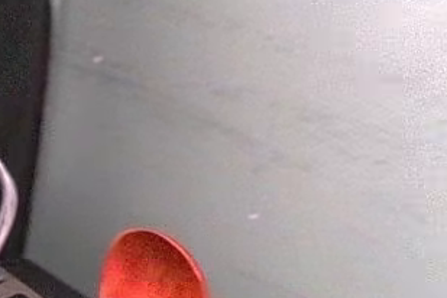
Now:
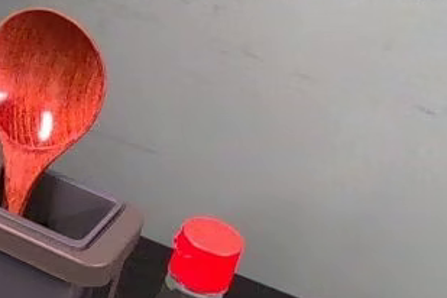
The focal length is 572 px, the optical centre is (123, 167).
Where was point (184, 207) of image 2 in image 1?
out of view
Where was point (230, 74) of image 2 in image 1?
[395, 233]
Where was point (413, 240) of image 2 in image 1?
out of view
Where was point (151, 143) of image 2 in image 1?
[302, 295]
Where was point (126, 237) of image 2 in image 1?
out of view
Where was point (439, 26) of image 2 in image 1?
out of view
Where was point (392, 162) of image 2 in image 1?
out of view
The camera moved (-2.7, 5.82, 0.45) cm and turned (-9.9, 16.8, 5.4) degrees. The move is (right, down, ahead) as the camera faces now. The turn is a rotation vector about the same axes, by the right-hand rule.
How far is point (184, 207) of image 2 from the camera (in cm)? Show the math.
Match in image 1: out of view, so can't triangulate
Depth by eye ≈ 89.1 cm
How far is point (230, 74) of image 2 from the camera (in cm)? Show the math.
Match in image 1: (395, 233)
Lens distortion: small
With the camera's turn undone = (395, 233) rotated by (9.9, -16.8, -5.4) degrees = (209, 116)
Parallax in y = 116 − 74 = 42 px
Pixels from centre = 116 − 167 = -51 px
Depth = (focal length × move down − pixels from centre × move ahead) ÷ parallax = (572 × 5.82 − (-51) × 0.45) ÷ 42 = (3329.04 − (-22.95)) ÷ 42 = 3351.99 ÷ 42 = 79.8 cm
